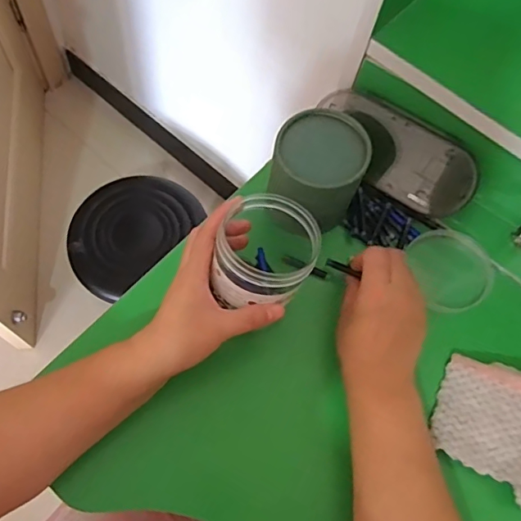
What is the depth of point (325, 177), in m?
0.433
